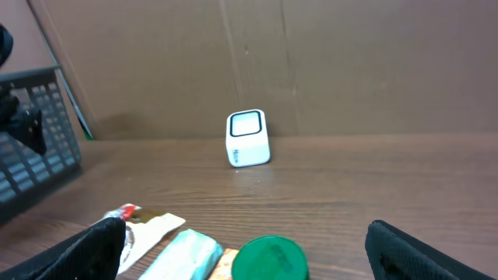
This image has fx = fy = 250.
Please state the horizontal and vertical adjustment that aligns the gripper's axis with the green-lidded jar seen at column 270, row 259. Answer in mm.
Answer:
right: 20; down: 115
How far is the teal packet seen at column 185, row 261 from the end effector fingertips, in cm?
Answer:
24.9
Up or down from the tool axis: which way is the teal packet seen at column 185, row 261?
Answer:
down
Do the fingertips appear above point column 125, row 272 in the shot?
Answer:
yes
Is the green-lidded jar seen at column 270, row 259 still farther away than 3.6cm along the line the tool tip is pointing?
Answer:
yes
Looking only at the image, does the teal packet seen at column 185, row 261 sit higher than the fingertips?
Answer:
no
